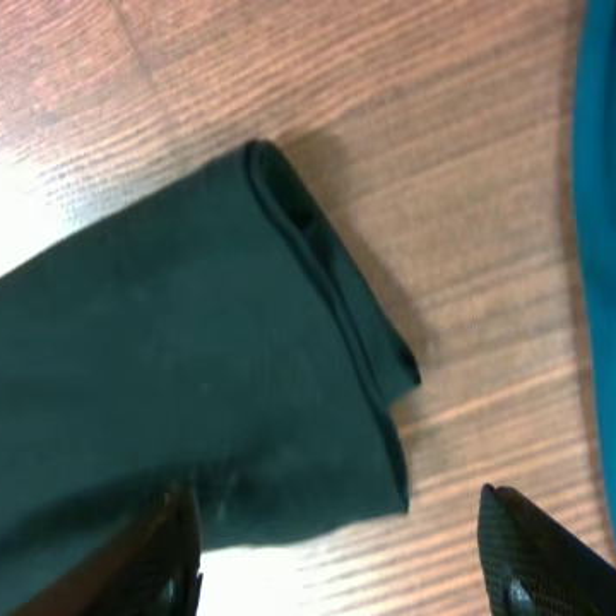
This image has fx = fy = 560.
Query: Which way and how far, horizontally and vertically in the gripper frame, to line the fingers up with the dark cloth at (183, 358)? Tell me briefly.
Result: It's 0.070 m left and 0.043 m down.
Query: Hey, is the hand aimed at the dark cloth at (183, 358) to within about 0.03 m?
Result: Nope
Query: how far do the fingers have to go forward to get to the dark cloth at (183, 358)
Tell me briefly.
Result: Close to 0.126 m.
